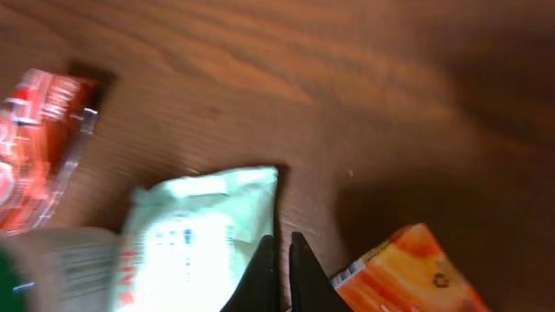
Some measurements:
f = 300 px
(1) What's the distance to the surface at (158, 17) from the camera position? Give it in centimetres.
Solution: 19.0 centimetres
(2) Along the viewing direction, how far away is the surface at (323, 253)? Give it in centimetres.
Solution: 13.7 centimetres
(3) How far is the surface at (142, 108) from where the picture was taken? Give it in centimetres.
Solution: 17.8 centimetres
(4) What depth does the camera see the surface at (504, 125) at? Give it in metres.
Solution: 0.130 metres
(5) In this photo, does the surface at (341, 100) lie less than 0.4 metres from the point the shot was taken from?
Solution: Yes
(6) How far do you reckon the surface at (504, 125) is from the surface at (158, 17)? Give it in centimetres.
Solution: 20.2 centimetres
